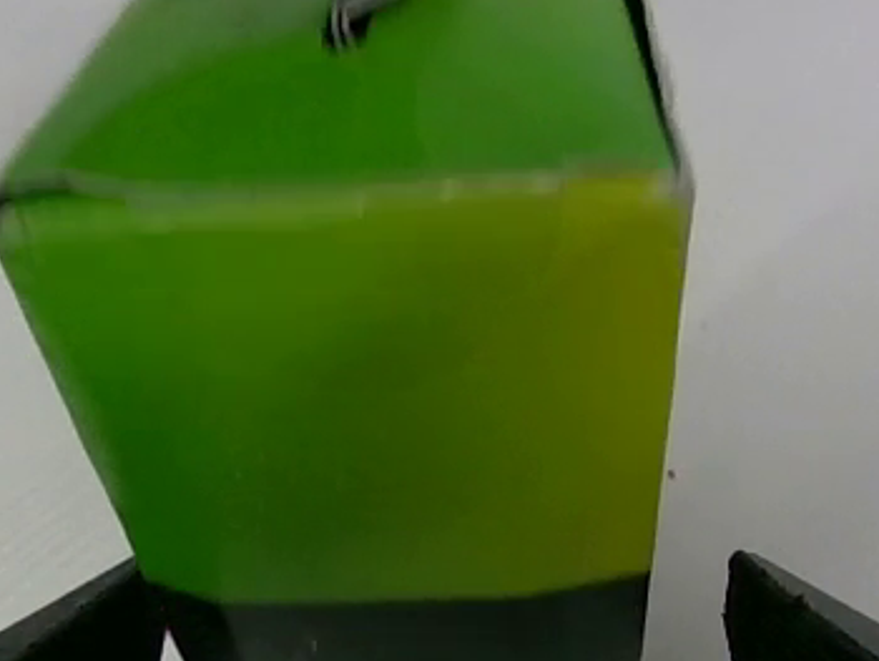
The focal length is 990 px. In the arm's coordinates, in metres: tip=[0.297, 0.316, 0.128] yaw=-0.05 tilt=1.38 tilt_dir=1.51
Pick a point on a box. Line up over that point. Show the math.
Box: at (347, 297)
Where the gripper would land: (439, 589)
Gap right in the image ≈ -0.010 m
Gap up in the image ≈ -0.005 m, after correcting for the viewing angle (in raw pixels, the point is above the landing spot)
Image right, in the arm's axes = (cos(yaw), sin(yaw)) = (cos(-0.05), sin(-0.05)) = (0.999, -0.050)
Image up, in the arm's axes = (-sin(yaw), cos(yaw)) = (0.050, 0.999)
Move = gap right × image right + gap up × image up = -0.010 × (0.999, -0.050) + (-0.005) × (0.050, 0.999) = (-0.010, -0.004) m
Target = tip + move = (0.297, 0.316) + (-0.010, -0.004) = (0.287, 0.312) m
Length of the move = √((-0.010)² + (-0.004)²) = 0.011 m
Lined up already (within 0.02 m)? 0.011 < 0.02, so yes
